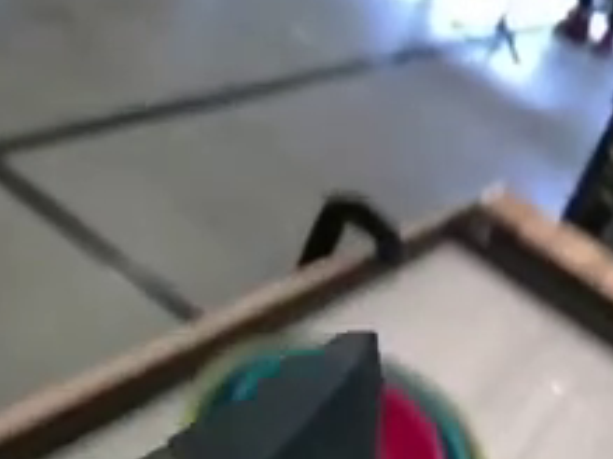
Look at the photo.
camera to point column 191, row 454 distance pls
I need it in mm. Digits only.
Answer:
77
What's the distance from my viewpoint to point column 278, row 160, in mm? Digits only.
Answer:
2839
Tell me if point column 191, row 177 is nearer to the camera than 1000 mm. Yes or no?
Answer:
no
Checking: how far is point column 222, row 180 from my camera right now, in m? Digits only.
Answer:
2.650
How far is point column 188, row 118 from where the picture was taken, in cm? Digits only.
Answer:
290.2
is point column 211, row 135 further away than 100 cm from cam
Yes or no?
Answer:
yes
